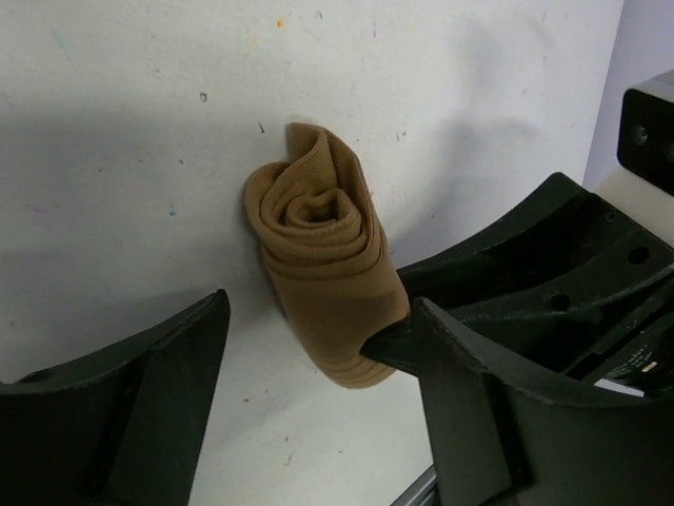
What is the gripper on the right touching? It is touching a rolled-up piece of brown fabric that looks like a sock.
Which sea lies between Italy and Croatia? The Adriatic Sea lies between Italy and Croatia.
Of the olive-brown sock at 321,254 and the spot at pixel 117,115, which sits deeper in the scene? The olive-brown sock at 321,254, I'd say.
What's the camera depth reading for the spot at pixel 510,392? Estimated at 6.8 centimeters.
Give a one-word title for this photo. Rolled
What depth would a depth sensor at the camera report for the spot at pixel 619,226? Its depth is about 17.7 centimeters.
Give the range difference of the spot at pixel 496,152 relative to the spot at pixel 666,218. 15.3 centimeters more distance.
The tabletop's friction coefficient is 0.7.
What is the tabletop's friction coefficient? The tabletop's friction coefficient is 0.7.
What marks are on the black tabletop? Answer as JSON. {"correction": "The tabletop is whitish, not black", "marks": "small colored specks"}
